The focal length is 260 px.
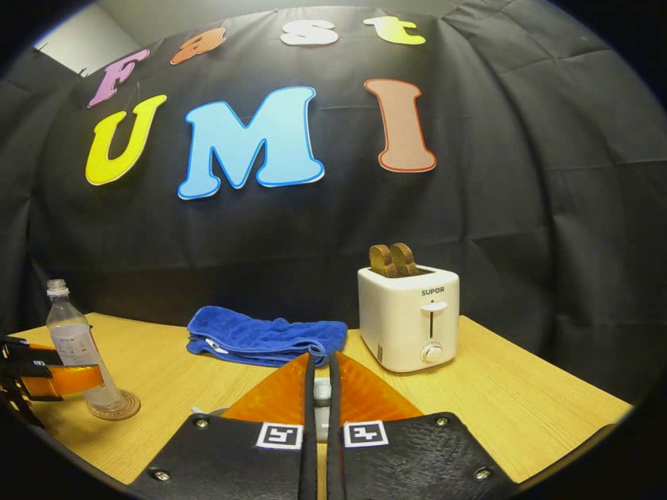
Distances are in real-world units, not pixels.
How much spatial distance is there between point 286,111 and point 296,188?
0.240 meters

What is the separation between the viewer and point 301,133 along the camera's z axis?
537 mm

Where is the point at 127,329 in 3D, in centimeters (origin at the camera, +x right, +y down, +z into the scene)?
(-54.3, 24.6, 47.1)

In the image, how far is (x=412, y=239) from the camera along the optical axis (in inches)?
22.66

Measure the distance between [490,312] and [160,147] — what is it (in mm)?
998

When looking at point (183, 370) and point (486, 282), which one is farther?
point (486, 282)

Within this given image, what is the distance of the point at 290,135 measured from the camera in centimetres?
53.5

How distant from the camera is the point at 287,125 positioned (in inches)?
21.05

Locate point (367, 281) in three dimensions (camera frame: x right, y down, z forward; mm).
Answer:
(60, 62, 429)

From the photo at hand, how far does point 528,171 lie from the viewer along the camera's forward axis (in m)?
0.452

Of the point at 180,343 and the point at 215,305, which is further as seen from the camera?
the point at 215,305

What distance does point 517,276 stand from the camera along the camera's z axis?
490 mm

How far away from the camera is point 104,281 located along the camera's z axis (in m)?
0.500

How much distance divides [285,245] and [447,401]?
46.2cm

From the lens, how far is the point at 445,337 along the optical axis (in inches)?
12.90

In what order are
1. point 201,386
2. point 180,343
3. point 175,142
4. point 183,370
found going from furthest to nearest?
point 175,142 → point 180,343 → point 183,370 → point 201,386

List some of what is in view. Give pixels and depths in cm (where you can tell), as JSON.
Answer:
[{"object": "toaster", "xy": [408, 316], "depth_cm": 32.5}, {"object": "lid", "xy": [322, 397], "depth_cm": 9.3}, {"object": "bottle", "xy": [75, 346]}]

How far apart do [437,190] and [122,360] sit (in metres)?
0.831
